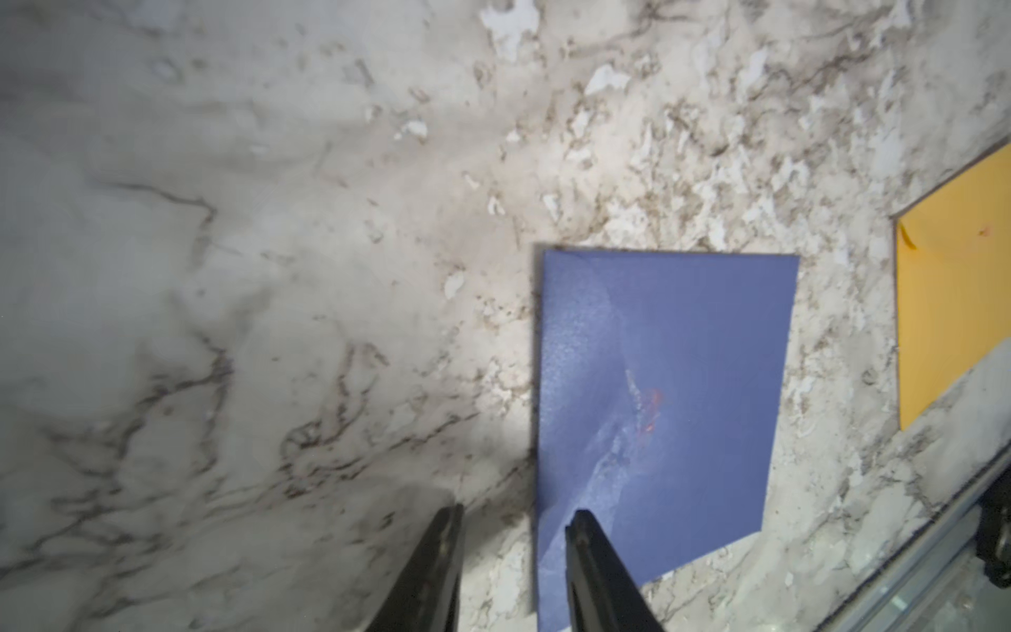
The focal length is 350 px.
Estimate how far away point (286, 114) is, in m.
0.07
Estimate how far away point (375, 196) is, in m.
0.08
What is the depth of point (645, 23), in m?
0.10
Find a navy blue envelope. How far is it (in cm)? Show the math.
Pixel: (665, 330)
Endpoints: (662, 573), (670, 253)
Size in the image = √((670 - 662)² + (573 - 253)²) = 320 px
Real size ≈ 11.0 cm
Depth = focal length · real size / size in the image = 350 · 11.0 / 320 = 12.0 cm
